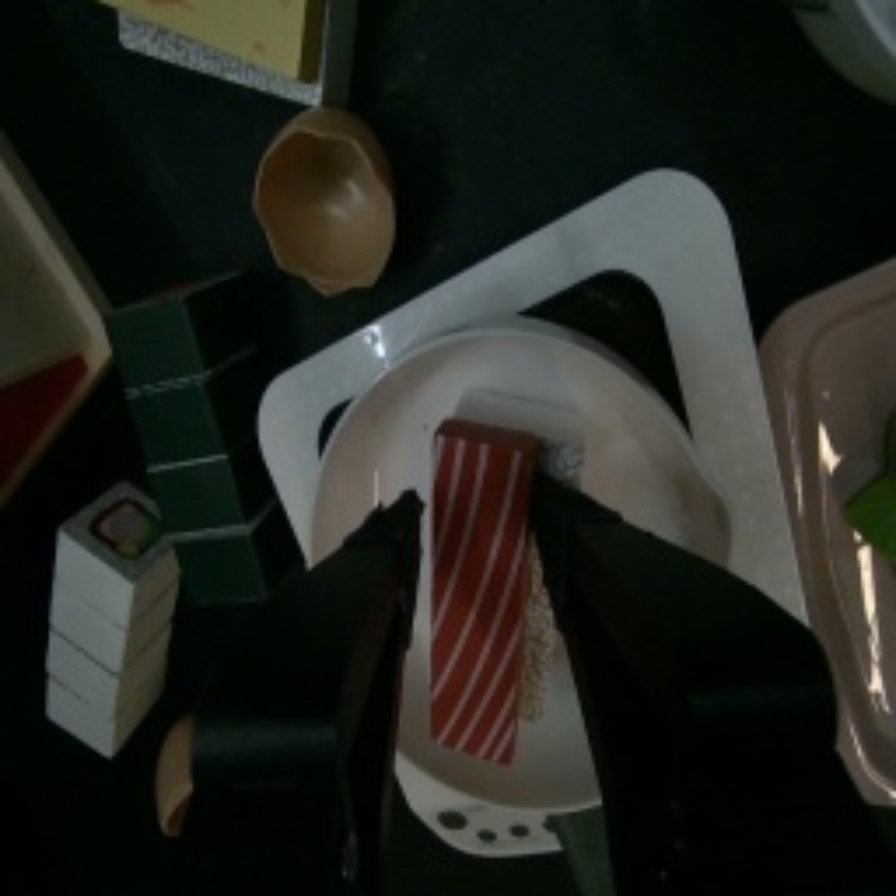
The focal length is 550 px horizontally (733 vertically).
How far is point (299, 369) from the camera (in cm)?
17.4
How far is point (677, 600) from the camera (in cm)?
8.5
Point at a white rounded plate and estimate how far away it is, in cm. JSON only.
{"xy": [645, 477], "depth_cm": 14.7}
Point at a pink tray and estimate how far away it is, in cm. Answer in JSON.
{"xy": [855, 491], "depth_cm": 17.6}
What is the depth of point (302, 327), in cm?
20.7
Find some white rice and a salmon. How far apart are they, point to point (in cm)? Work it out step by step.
White rice: pixel (561, 439), depth: about 13.9 cm
Salmon: pixel (488, 600), depth: about 14.2 cm
Difference in the image plane: about 3.6 cm
Depth difference = 14.2 - 13.9 = 0.3 cm
Distance = sqrt(difference in the image plane^2 + depth difference^2) = sqrt(3.6^2 + 0.3^2) = 3.6 cm
